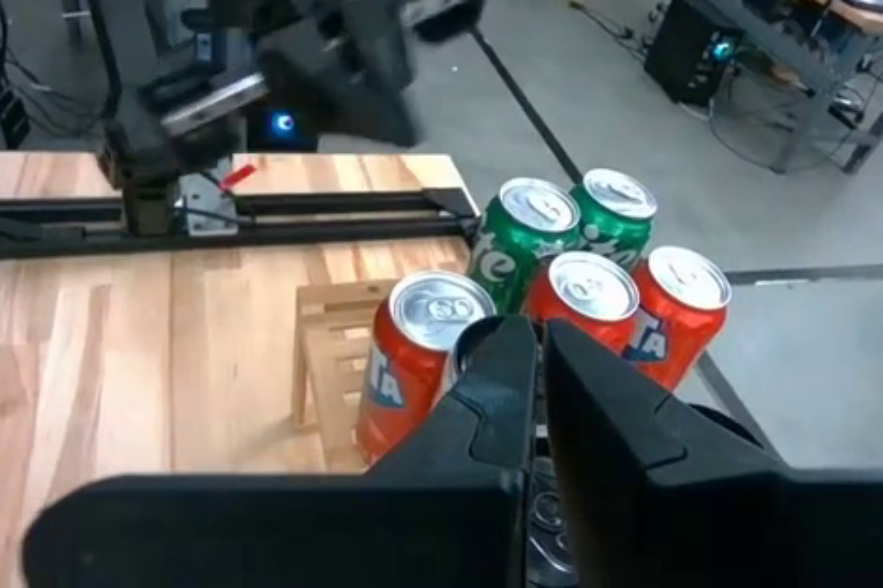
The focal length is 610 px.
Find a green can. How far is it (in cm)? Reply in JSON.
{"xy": [619, 206], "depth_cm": 41.4}
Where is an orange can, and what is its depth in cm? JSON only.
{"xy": [681, 281], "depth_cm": 37.1}
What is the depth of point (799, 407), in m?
1.889
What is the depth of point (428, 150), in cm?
250.2
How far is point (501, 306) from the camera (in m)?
0.410
